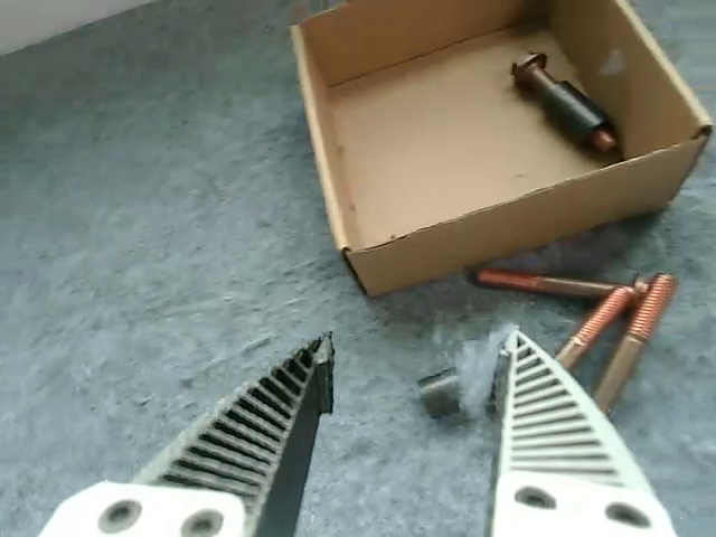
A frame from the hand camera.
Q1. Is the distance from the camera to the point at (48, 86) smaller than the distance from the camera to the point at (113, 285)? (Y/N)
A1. N

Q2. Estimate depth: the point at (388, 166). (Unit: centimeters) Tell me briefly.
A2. Maybe 28.4 centimetres.

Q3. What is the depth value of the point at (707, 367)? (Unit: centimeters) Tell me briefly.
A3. 20.3 centimetres.

